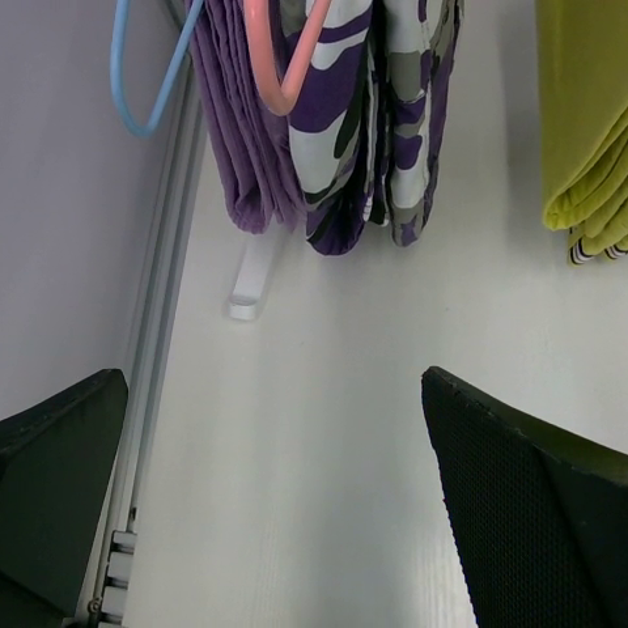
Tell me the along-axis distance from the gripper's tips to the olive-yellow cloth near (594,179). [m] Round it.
0.20
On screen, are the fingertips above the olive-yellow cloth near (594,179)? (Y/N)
N
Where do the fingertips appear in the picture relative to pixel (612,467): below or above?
above
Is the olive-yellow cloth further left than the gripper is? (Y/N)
N
